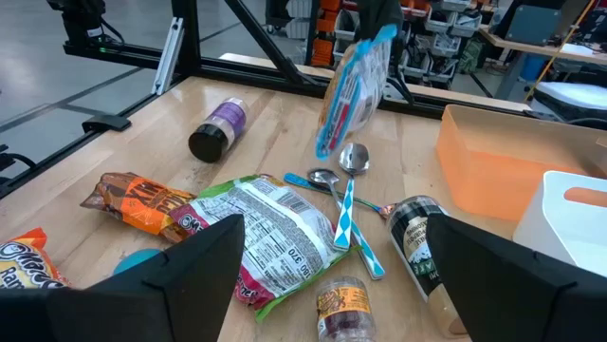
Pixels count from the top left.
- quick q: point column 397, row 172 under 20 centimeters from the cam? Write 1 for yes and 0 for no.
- 0
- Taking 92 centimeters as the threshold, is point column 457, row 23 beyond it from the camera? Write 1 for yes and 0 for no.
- 1
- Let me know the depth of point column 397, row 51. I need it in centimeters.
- 53.8 centimeters
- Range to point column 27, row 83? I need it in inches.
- 92.5 inches
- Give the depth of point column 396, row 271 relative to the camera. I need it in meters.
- 0.290 meters
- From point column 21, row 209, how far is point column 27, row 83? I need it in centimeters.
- 286.2 centimeters
